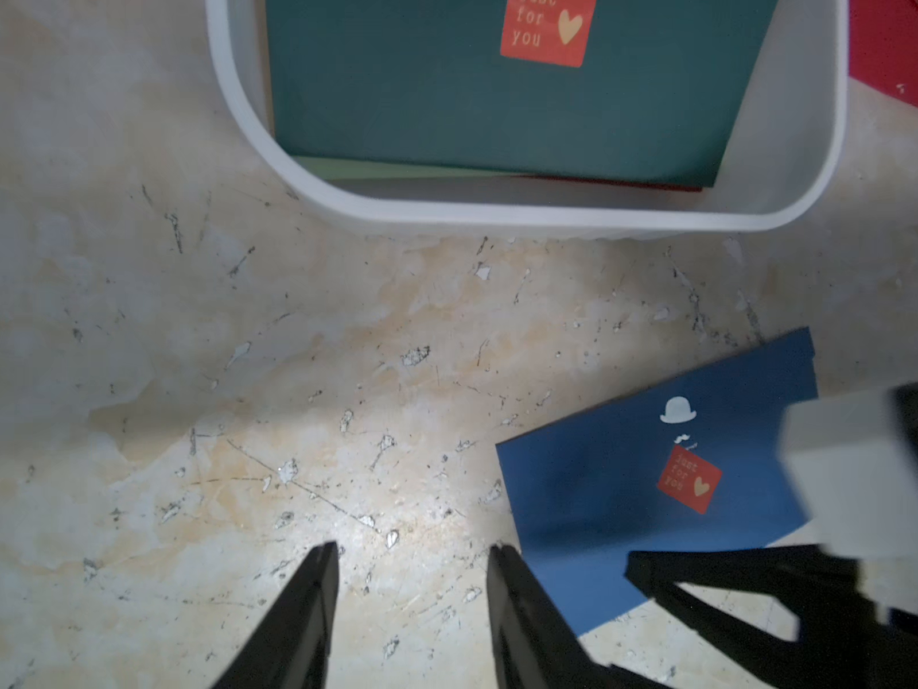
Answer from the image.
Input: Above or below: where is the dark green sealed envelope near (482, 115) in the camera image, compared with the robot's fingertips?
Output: above
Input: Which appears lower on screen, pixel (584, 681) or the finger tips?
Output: pixel (584, 681)
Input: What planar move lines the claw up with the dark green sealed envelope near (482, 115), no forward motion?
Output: right 1.1 in; up 3.8 in
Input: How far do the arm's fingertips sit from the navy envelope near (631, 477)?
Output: 6.8 in
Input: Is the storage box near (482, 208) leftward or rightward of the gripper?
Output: right
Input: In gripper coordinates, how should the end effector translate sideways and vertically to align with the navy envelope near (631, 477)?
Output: right 4.7 in; down 2.8 in
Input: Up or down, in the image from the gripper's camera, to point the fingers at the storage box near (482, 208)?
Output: up
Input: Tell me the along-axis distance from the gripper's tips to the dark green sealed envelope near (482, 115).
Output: 5.0 in
